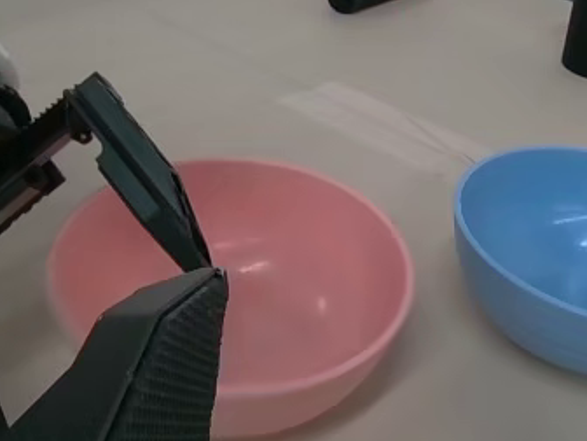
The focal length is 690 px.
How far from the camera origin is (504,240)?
32.3 centimetres

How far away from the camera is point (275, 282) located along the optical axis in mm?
316

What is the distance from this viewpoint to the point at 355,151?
17.37 inches

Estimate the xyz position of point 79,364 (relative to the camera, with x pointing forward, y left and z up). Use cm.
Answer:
(7.2, 2.2, -1.5)

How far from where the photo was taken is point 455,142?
459mm

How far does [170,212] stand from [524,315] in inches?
5.52

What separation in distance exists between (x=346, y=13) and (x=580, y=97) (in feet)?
0.77

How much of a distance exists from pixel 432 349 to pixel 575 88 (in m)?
0.34

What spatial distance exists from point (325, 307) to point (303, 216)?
4.1 centimetres

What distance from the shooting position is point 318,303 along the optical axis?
30.7 centimetres

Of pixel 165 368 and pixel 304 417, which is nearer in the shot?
pixel 165 368

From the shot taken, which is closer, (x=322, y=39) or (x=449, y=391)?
(x=449, y=391)

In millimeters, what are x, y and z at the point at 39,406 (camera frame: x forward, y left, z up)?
(68, 24, -18)

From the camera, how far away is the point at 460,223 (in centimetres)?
27.8

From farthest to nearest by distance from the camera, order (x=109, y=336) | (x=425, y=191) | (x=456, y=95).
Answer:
(x=456, y=95) > (x=425, y=191) > (x=109, y=336)

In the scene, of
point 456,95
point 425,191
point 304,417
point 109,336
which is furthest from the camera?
point 456,95

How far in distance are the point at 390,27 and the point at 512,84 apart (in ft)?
0.46

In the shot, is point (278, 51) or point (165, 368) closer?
point (165, 368)

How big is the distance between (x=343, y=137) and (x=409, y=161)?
1.90 inches

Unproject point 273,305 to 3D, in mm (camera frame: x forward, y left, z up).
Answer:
(310, 8, -38)

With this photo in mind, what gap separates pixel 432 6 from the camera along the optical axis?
2.250 ft

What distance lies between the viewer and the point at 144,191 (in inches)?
8.72

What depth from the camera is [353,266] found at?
0.30m
